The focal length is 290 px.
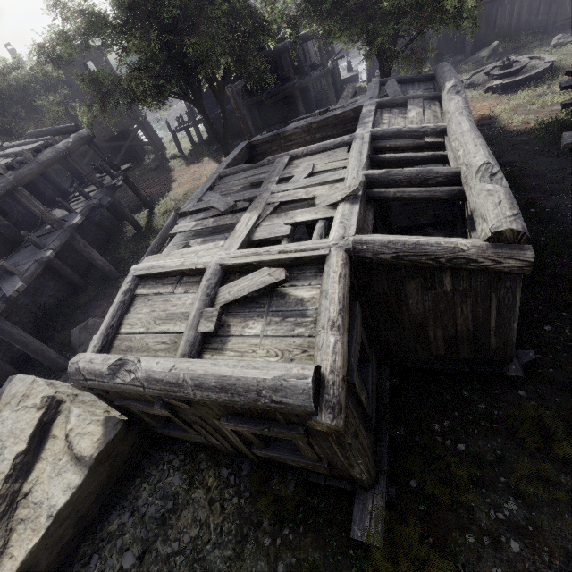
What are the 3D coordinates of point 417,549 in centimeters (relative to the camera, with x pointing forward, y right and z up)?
(411, 190, -379)

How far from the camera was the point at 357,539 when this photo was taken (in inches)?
171

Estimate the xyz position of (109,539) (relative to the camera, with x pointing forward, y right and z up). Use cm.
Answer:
(543, -335, -481)

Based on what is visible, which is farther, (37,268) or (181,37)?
(181,37)

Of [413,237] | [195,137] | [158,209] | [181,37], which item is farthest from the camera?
[195,137]

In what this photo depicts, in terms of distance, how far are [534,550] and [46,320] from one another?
47.1 feet

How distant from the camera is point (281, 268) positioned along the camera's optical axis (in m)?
4.34

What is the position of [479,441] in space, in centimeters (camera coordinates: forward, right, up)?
(482, 326, -263)

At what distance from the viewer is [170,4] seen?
492 inches

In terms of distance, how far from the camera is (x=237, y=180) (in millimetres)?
8359

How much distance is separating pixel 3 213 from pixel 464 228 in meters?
16.8

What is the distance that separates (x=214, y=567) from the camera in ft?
15.4

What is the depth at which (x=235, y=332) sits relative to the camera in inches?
173

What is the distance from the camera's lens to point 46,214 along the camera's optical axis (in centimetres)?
1080

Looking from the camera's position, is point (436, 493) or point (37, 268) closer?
point (436, 493)

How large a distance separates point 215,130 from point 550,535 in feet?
70.2

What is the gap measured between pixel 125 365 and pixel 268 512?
3404 mm

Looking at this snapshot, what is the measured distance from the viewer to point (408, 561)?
155 inches

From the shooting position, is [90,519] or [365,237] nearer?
[365,237]

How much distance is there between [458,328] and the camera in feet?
15.9

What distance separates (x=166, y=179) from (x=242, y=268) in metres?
21.1

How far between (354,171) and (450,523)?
245 inches

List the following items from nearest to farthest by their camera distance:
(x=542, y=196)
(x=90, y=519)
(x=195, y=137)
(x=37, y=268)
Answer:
(x=90, y=519) < (x=542, y=196) < (x=37, y=268) < (x=195, y=137)
